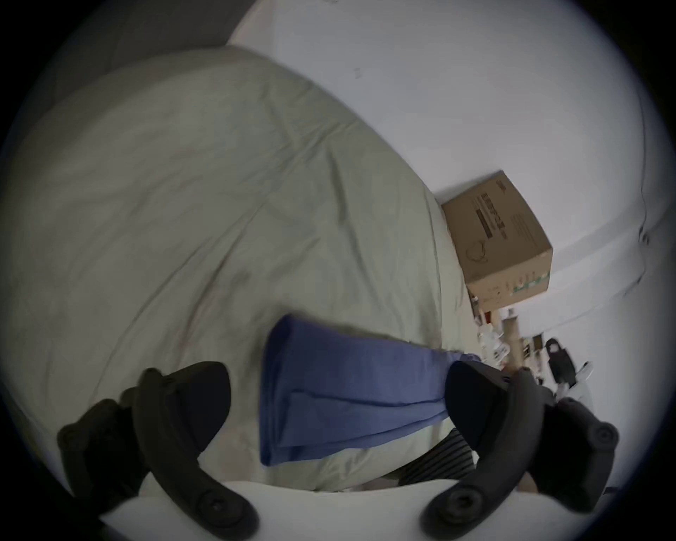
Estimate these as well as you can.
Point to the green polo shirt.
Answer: There isn't a green polo shirt in this view.
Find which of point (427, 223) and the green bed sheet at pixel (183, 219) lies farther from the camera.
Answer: point (427, 223)
